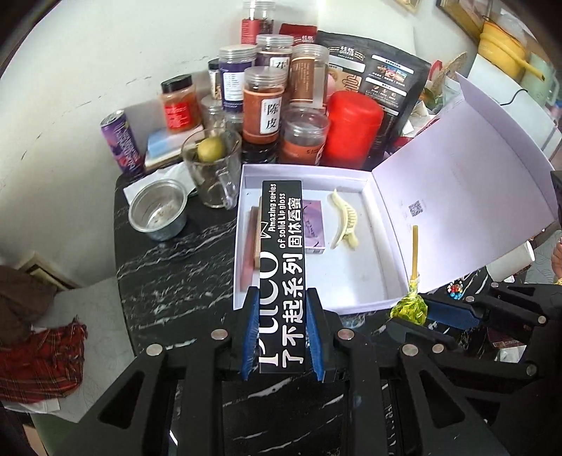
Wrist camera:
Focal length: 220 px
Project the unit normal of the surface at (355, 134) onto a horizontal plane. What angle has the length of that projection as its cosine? 0 degrees.
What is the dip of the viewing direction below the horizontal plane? 57 degrees.
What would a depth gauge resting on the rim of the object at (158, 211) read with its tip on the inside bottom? 0.05 m.
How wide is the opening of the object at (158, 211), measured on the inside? 0.09 m.
